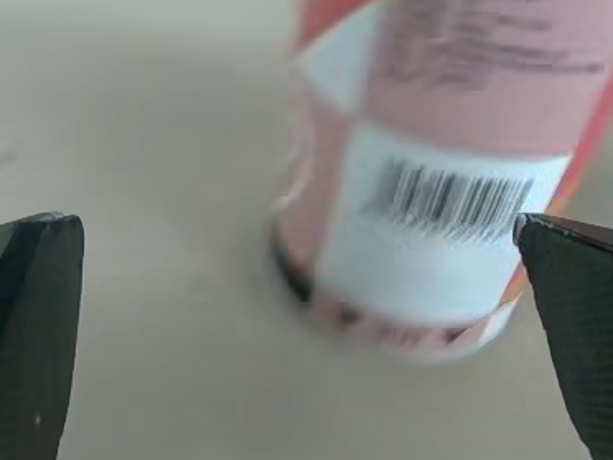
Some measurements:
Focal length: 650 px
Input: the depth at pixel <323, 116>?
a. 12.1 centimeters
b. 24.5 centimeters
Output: a
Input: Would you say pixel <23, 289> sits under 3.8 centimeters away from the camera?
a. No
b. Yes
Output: a
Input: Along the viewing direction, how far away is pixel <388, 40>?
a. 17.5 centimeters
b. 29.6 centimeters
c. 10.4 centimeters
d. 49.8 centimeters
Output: c
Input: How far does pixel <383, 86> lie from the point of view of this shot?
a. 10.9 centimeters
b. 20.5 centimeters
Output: a
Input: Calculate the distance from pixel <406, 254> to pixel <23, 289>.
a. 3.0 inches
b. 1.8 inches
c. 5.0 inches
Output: a
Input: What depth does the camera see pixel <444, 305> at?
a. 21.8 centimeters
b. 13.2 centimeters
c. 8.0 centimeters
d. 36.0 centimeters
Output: b
